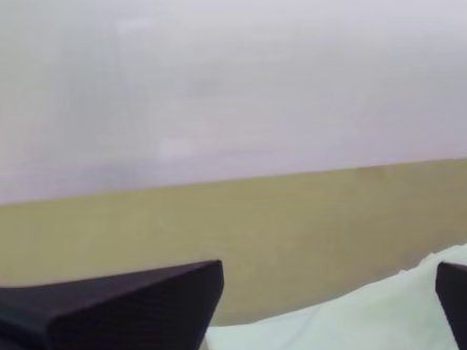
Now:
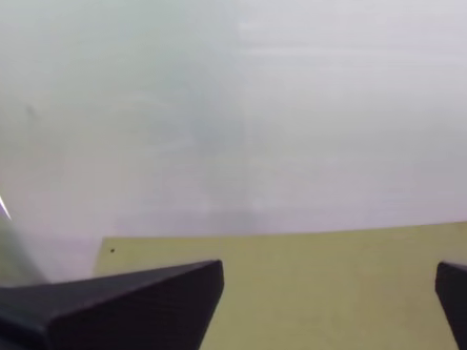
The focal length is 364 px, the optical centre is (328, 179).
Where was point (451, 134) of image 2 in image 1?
[353, 63]
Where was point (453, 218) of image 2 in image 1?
[363, 161]
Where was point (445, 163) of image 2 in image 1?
[347, 98]
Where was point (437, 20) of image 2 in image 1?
out of view
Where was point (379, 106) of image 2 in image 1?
[258, 30]
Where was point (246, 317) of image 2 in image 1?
hidden
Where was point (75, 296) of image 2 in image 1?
on the gripper
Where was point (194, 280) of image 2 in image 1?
on the gripper
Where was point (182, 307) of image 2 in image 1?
on the gripper
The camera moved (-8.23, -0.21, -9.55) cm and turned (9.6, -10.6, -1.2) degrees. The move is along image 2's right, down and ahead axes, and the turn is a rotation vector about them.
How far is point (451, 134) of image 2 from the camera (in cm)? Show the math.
Same point in image 1: (353, 63)
Lens distortion: too large to triangulate
Estimated depth ≈ 61.2 cm
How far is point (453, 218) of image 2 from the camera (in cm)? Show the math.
Same point in image 1: (363, 161)
Lens distortion: too large to triangulate
Estimated depth ≈ 76.2 cm
